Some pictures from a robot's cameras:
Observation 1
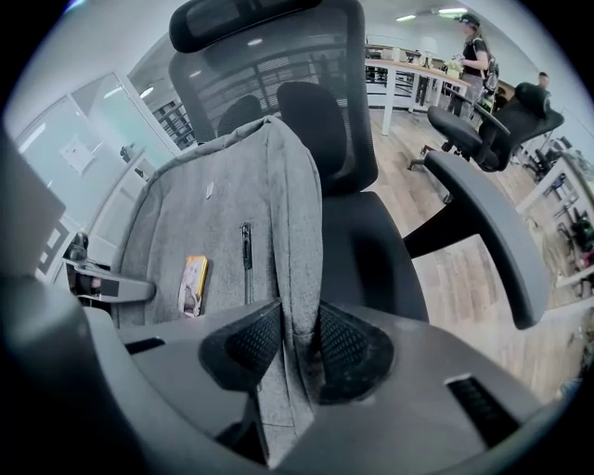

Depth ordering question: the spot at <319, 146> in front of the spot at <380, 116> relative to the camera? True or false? True
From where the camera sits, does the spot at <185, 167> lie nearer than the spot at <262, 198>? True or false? False
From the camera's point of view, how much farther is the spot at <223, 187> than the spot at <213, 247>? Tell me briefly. I'd say 3.0 cm.
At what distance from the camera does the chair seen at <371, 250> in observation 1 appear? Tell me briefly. I'd say 27.5 cm.
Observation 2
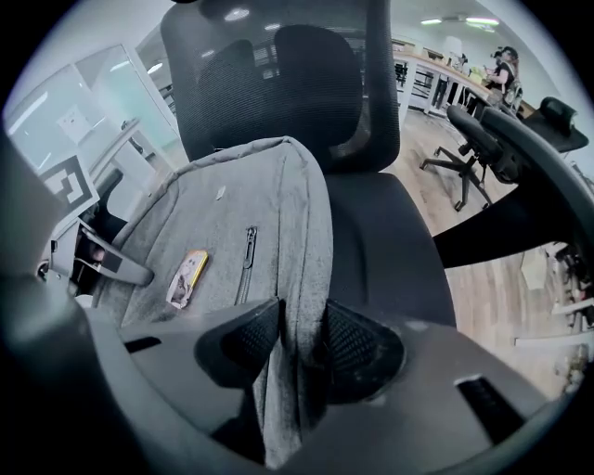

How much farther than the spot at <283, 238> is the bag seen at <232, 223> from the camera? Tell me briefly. Around 2.4 cm deeper.
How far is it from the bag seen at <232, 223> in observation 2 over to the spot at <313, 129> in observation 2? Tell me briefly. Around 22.2 cm.
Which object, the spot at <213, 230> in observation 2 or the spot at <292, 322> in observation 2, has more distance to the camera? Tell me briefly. The spot at <213, 230> in observation 2 sits farther back.
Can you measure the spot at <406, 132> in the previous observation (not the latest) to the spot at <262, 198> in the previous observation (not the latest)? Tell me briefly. Just about 199.9 cm.
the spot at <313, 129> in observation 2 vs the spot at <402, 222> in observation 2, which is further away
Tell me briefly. The spot at <313, 129> in observation 2, by depth.
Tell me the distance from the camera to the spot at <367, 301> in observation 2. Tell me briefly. 14.7 cm from the camera.
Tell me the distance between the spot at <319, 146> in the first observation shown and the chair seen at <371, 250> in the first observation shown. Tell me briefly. It's about 26.8 cm.
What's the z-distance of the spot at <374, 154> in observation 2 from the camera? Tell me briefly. Maybe 24.4 cm.
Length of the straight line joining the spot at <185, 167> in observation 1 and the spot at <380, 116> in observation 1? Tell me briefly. Looks like 234.6 cm.
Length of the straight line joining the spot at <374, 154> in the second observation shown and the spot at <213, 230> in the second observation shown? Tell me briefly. roughly 31.4 cm
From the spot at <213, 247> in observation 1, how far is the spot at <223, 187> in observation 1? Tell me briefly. They're about 8.8 cm apart.
